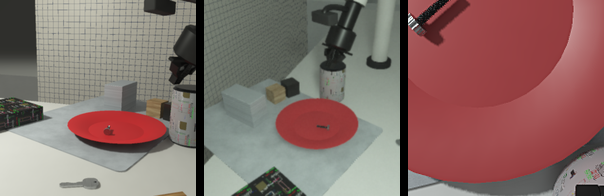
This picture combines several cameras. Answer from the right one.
Q1. What's the camera depth reading for the bolt @ [427, 14], in m? Tell me briefly.
A1. 0.235 meters.

Q2. Find out if the spot at [412, 68] is farther than 0.4 meters from the camera
(Y/N)
A2. N

Q3. Where along the depth axis is the spot at [412, 149], counting from the camera, in m? Tell me briefly.
A3. 0.233 meters, roughly.

Q4. What's the distance to the spot at [475, 139] from the camera position, in m? Tell me briefly.
A4. Roughly 0.233 meters.

Q5. I need the actual distance from the bolt @ [427, 14] to the plate @ [493, 45], not the on-screen one. Use m. Answer in a sentence.
A5. My estimate is 0.042 meters.

